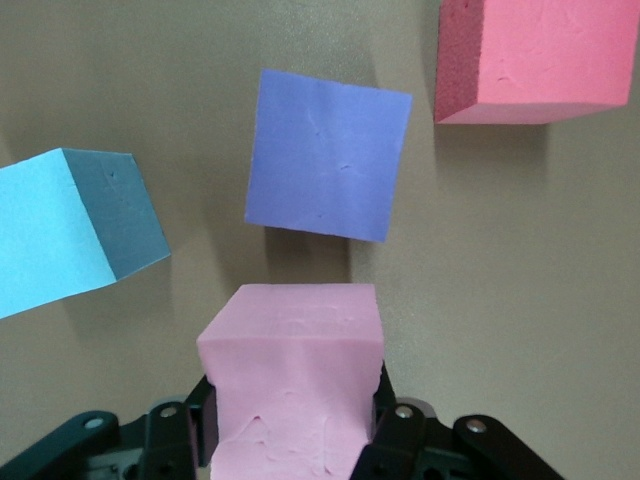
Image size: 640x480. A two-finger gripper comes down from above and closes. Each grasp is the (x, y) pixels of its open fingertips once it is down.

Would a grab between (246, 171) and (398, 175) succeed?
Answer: Yes

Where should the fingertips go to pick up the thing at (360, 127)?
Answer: [[240, 148], [409, 175]]

